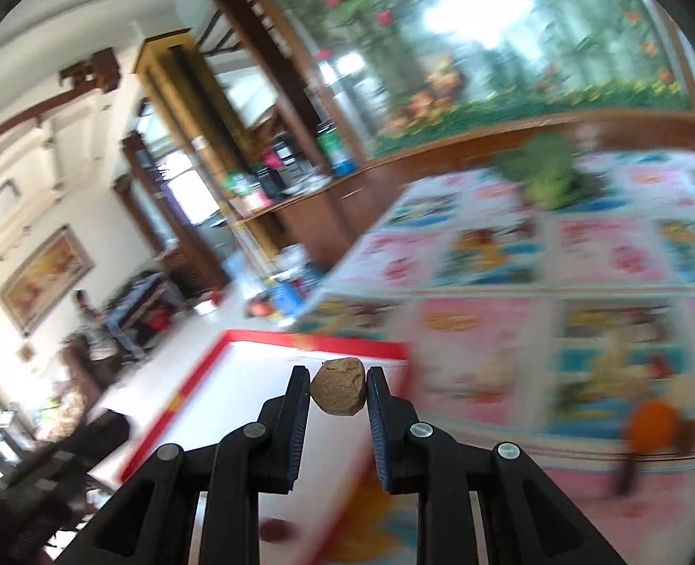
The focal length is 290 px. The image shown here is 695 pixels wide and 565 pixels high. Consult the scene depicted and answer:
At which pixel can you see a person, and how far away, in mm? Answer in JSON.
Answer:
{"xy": [88, 320], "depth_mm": 2385}

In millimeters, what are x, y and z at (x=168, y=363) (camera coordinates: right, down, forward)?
(-1819, 806, 2480)

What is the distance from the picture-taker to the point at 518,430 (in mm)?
147

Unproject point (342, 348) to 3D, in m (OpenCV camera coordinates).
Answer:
(-0.004, 0.062, 0.268)

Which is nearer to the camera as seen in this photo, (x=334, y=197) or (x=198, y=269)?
(x=334, y=197)

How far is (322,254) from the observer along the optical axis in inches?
70.11

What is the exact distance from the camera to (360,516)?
0.475 feet

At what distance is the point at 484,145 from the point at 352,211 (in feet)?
2.502

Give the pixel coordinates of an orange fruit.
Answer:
(654,427)

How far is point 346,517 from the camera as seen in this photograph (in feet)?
0.467

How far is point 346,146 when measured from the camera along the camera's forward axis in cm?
137.7

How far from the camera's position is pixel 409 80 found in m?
1.065

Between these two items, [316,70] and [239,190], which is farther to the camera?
[239,190]

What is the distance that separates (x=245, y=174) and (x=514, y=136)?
5.355ft

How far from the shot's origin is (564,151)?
0.275 metres

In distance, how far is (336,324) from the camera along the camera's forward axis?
1.112 ft

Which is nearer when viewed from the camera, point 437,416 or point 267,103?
point 437,416

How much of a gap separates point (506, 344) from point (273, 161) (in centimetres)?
189.0

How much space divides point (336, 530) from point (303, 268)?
5.554 ft
